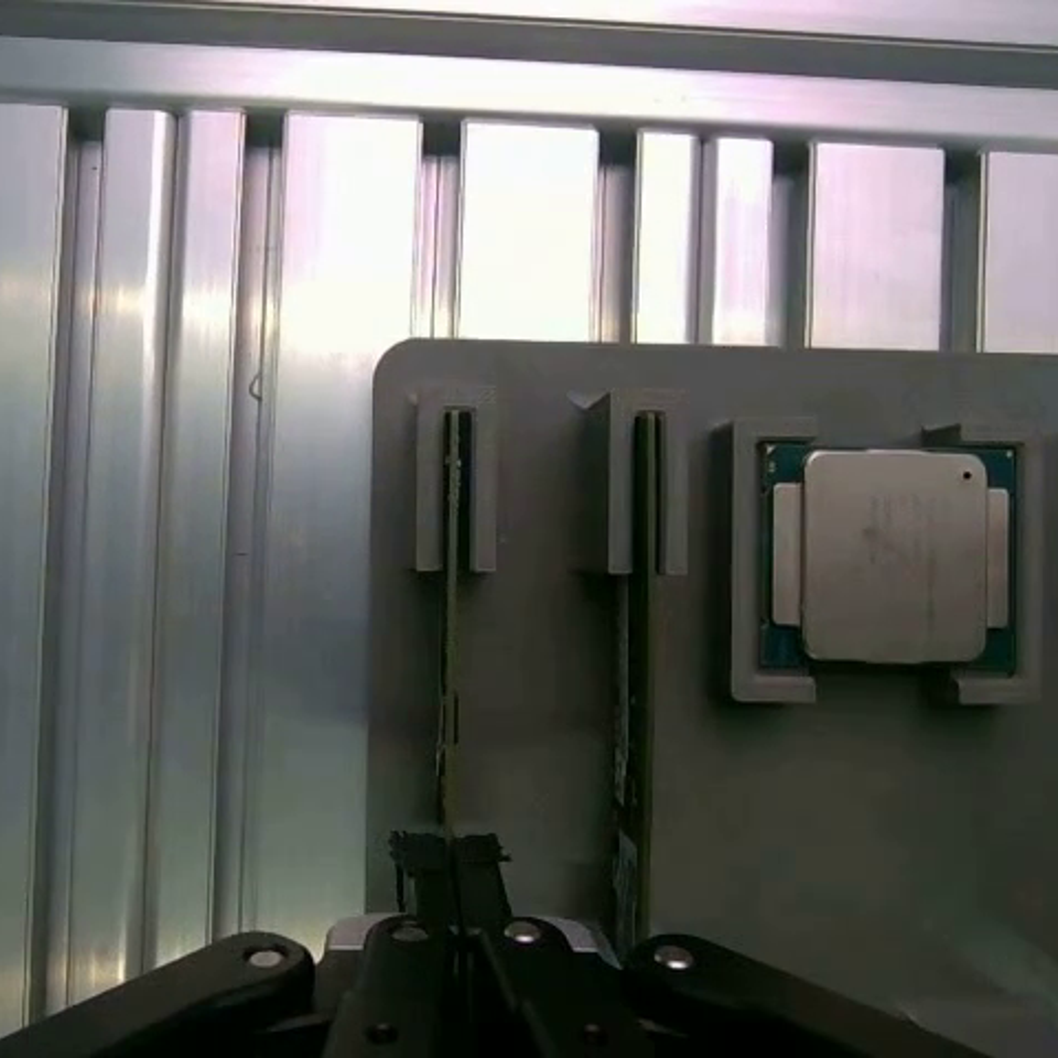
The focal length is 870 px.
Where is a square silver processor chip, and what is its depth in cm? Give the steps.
Location: (895, 519)
Opposite edges: (894, 450), (894, 662)
Size in the image = 662 − 450 = 212 px
Real size ≈ 4.3 cm
Distance = focal length × real size / size in the image = 870 × 4.3 / 212 = 17.6 cm
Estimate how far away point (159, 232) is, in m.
0.194
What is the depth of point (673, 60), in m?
0.197
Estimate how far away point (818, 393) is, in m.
0.188
